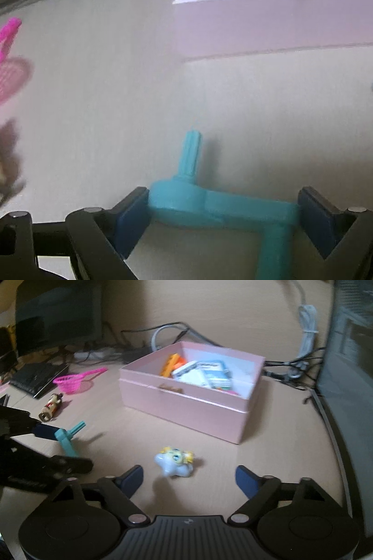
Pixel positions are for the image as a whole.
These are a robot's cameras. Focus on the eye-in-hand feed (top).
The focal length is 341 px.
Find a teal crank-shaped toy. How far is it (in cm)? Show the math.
Location: (222, 211)
Edges: (174, 175), (291, 255)
Apparent size = √((291 − 174)² + (255 − 175)²) = 142 px
Physical size ≈ 6.1 cm
Depth = focal length × physical size ÷ apparent size = 341 × 6.1 ÷ 142 = 14.6 cm
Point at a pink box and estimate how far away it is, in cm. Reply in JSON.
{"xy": [294, 16], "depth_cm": 22.7}
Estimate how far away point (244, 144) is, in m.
0.19
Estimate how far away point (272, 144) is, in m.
0.19
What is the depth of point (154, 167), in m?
0.18
